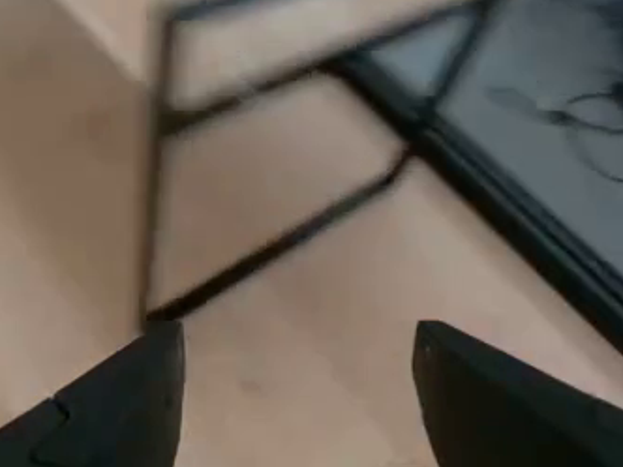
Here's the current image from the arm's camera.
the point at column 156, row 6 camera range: 210mm
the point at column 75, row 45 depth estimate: 399mm
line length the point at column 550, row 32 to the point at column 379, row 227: 2399mm
